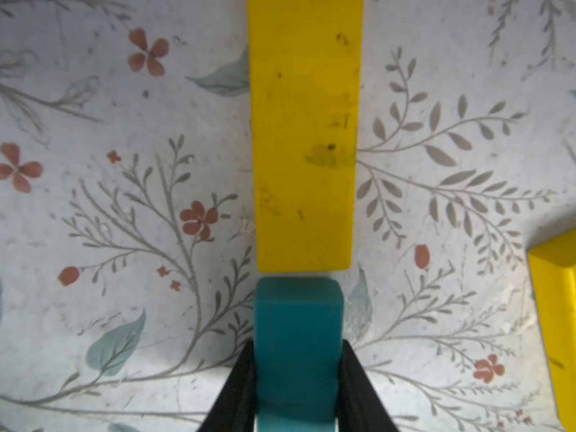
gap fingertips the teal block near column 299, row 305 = 3.3 centimeters
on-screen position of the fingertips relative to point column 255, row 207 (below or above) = below
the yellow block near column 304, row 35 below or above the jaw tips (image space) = above
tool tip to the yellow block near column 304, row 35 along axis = 1.1 centimeters
